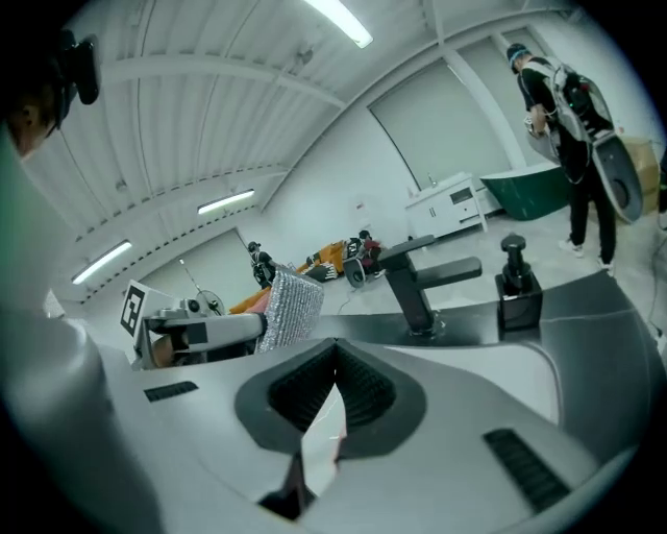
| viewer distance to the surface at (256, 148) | 7 ft |
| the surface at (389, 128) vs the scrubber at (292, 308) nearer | the scrubber at (292, 308) |
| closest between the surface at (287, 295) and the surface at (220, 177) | the surface at (287, 295) |
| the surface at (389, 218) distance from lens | 9 ft |
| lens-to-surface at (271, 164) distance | 9 ft |
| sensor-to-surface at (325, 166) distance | 9 ft |
